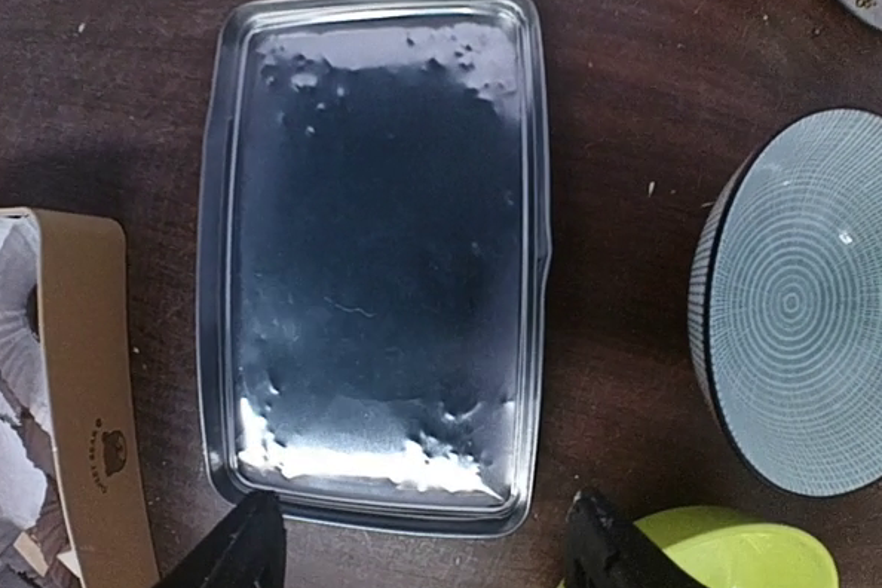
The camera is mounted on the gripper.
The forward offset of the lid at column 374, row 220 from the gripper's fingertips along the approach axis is 4 inches.
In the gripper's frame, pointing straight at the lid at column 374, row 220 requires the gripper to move up.
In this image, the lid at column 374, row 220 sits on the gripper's left.
